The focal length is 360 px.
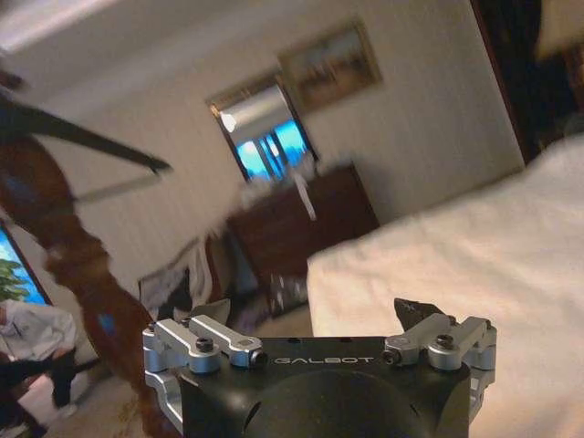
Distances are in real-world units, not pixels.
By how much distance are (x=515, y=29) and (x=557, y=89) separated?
0.639 meters

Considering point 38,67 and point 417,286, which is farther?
point 38,67

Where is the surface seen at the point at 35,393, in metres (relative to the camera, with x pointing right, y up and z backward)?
(-2.605, -1.720, -3.621)

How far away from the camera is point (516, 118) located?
128.33 inches

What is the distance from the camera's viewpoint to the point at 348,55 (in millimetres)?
3303

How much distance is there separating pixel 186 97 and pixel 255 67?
708 mm

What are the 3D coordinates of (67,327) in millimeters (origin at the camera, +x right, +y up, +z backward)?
(-1902, -874, -3029)

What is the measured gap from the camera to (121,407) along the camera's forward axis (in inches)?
101.27

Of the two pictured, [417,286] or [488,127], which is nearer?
[417,286]

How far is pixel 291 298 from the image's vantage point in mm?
2989

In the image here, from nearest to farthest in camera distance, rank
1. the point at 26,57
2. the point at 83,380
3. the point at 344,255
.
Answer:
1. the point at 344,255
2. the point at 26,57
3. the point at 83,380

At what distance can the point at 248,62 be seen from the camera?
10.913 feet

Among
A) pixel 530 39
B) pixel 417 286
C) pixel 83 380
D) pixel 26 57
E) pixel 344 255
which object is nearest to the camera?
pixel 417 286

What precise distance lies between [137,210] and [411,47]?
3.046 m

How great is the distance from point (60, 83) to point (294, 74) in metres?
2.057

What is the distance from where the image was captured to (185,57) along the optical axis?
10.878 feet

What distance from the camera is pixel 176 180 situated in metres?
3.510

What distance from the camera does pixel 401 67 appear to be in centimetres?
333.0

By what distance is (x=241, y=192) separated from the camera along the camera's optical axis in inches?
121.95

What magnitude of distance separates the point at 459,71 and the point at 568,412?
3.529 m

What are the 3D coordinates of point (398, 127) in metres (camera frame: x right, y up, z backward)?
(1.014, 0.927, -3.422)

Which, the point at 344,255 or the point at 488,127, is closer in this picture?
the point at 344,255

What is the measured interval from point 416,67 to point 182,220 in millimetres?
2679
